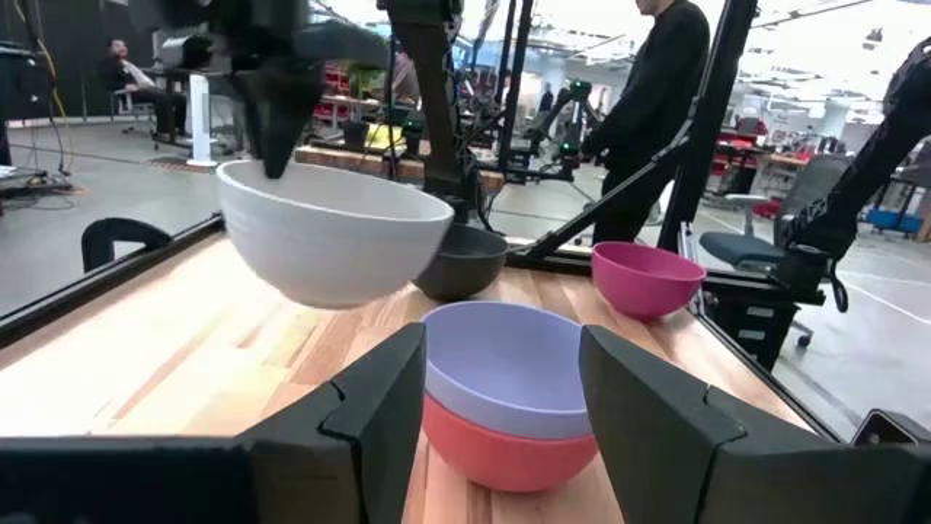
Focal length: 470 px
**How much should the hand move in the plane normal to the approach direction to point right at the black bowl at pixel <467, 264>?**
1.3 centimeters left; 13.2 centimeters down.

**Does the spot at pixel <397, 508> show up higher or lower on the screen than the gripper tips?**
Lower.

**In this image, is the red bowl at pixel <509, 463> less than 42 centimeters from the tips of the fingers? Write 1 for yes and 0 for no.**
1

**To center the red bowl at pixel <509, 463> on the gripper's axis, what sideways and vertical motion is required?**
1.2 centimeters right; 13.8 centimeters down.

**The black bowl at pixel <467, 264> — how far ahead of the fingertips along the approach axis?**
42.7 centimeters.

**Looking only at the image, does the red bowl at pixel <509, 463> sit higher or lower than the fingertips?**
Lower.

